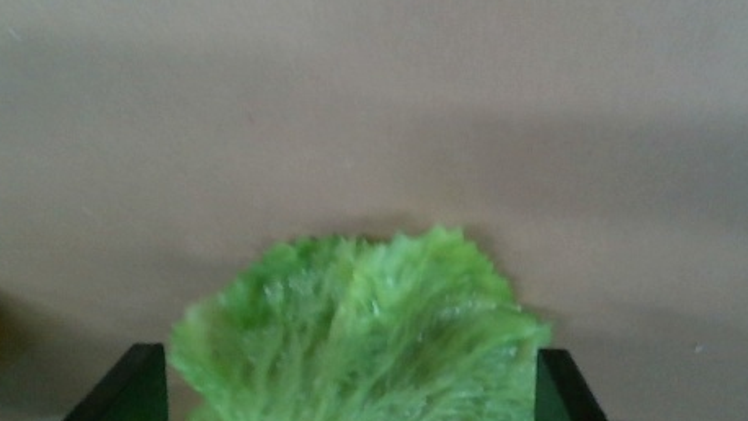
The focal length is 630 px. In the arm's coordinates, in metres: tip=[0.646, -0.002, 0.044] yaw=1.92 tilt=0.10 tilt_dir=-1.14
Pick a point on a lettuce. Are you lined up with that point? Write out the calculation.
Lettuce: pixel (363, 384)
Going straight down, the gripper lands at: (372, 313)
Offset right in the image ≈ -0.003 m
Offset up in the image ≈ -0.022 m
Image right, in the arm's axes = (cos(yaw), sin(yaw)) = (cos(1.92), sin(1.92)) = (-0.342, 0.940)
Image up, in the arm's axes = (-sin(yaw), cos(yaw)) = (-0.940, -0.342)
Move = offset right * image right + offset up * image up = -0.003 * (-0.342, 0.940) + (-0.022) * (-0.940, -0.342) = (0.022, 0.005) m
Goal = tip + move = (0.646, -0.002) + (0.022, 0.005) = (0.668, 0.003) m
Length of the move = sqrt(0.022^2 + 0.005^2) = 0.023 m
Lined up (within 0.02 m)? 0.023 >= 0.02, so no
